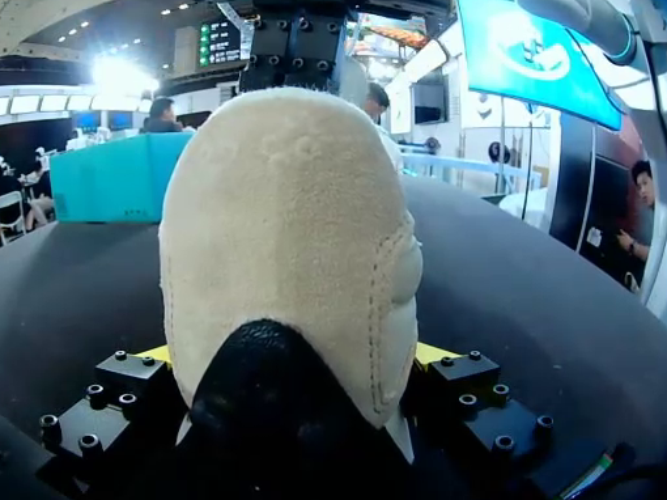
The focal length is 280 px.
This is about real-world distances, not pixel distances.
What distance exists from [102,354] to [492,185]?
13.798ft

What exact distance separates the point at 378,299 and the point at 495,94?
1487mm

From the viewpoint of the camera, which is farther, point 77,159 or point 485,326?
point 77,159

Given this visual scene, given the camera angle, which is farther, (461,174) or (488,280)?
(461,174)

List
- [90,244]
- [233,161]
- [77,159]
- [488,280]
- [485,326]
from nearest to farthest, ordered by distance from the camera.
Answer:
1. [233,161]
2. [485,326]
3. [488,280]
4. [90,244]
5. [77,159]

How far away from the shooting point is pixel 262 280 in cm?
5.4

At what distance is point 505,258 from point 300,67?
296 millimetres

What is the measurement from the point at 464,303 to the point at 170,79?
24.614 feet

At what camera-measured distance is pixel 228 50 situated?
192.20 inches

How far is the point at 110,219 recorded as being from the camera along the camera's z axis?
35.3 centimetres

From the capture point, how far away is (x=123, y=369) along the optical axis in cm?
5.6

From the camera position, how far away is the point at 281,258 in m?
0.053

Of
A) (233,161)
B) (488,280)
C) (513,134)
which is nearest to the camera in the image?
(233,161)

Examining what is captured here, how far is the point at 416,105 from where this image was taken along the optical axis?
4757mm

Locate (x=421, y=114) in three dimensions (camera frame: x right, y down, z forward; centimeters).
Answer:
(180.4, -260.3, 478.4)

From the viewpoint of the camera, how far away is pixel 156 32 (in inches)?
156.18

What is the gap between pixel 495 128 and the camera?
3.293 metres

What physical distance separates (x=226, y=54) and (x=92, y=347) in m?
7.110

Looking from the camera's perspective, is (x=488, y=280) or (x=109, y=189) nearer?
(x=488, y=280)

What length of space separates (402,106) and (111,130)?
6.336 metres

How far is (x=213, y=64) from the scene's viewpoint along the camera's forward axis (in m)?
5.023

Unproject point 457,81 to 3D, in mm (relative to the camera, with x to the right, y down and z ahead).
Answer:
(2363, -2977, 4006)

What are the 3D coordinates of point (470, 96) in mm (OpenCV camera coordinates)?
(2395, -2507, 3732)
